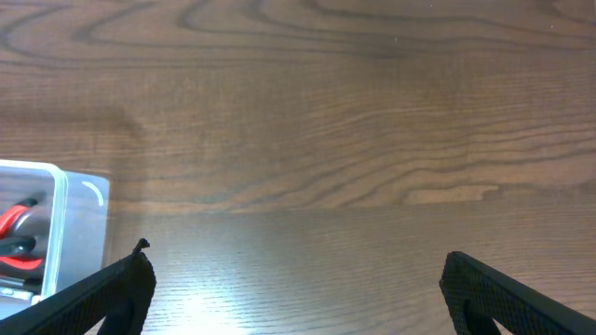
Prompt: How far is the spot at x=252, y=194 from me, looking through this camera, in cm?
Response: roughly 38.4 centimeters

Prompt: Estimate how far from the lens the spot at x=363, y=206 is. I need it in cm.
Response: roughly 38.1 centimeters

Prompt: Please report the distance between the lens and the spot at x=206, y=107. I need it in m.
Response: roughly 0.394 meters

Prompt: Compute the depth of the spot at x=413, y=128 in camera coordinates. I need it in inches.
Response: roughly 15.3 inches

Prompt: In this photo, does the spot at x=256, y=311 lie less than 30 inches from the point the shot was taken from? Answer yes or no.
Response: yes

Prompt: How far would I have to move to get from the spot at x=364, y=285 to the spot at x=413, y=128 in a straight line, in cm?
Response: roughly 20.7 centimeters

